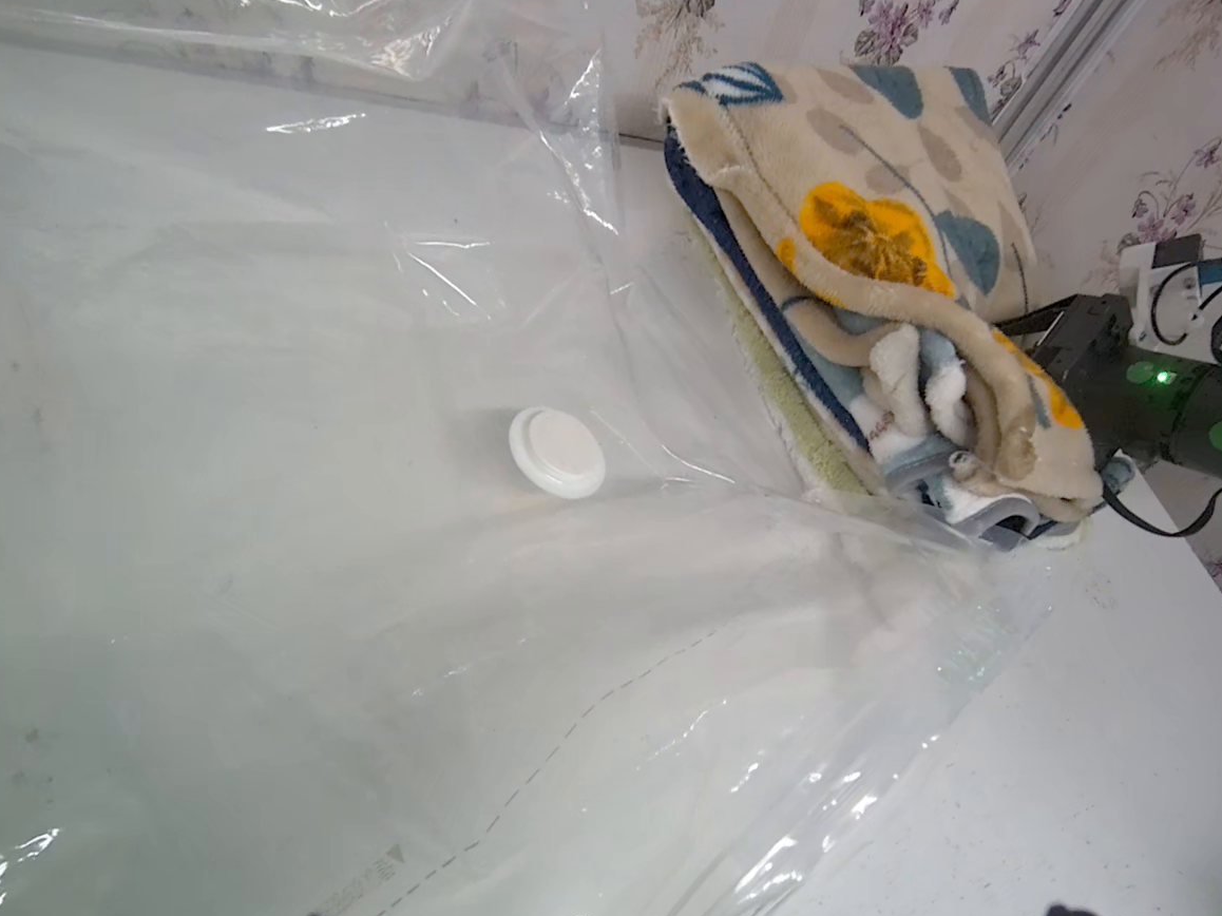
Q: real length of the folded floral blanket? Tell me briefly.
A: Estimated 0.356 meters.
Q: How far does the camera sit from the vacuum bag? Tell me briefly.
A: Roughly 0.314 meters.
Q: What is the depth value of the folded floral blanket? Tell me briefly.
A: It's roughly 0.475 meters from the lens.
